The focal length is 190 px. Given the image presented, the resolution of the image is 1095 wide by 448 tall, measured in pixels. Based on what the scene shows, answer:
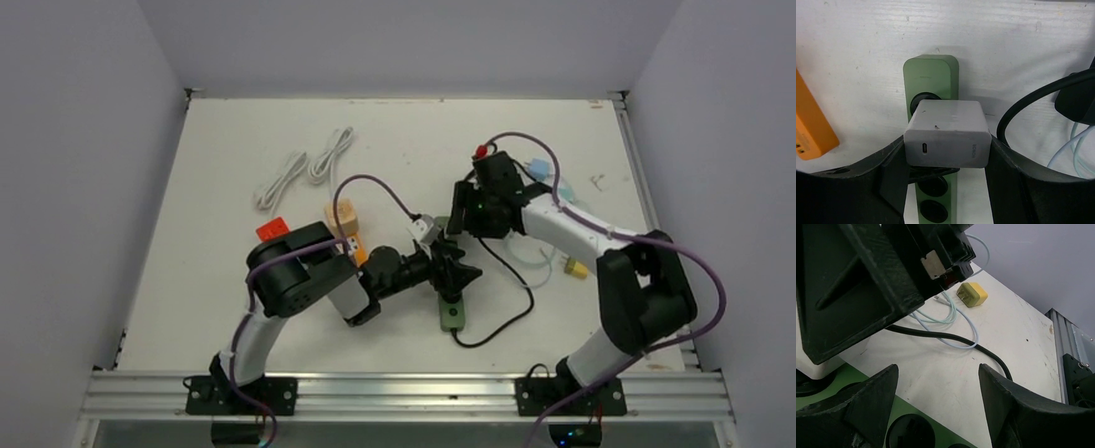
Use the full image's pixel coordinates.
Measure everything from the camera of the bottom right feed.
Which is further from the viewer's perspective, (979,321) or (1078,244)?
(1078,244)

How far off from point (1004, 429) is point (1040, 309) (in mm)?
537

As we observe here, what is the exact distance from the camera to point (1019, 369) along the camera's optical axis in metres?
0.294

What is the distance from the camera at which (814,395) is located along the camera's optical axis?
5.05 inches

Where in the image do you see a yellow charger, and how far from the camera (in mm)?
(972, 294), 326 mm

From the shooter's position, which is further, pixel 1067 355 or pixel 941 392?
pixel 1067 355

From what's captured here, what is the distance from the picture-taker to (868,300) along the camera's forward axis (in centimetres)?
7.4

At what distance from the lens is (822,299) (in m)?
0.080

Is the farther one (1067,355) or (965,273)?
(1067,355)

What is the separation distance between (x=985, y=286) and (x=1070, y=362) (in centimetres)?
23.7

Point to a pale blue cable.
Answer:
(950, 316)

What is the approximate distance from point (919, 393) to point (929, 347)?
63 mm

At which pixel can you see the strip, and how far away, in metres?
[903,419], 0.136 metres

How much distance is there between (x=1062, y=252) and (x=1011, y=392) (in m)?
0.499

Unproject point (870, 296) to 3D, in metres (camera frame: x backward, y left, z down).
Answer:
(-0.072, 0.029, -0.015)

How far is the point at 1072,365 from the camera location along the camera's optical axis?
35.7cm

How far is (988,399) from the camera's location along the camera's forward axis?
120 mm

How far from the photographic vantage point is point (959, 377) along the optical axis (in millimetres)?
229

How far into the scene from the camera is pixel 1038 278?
50.0cm

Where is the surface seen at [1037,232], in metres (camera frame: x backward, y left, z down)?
(-0.445, -0.224, -0.252)
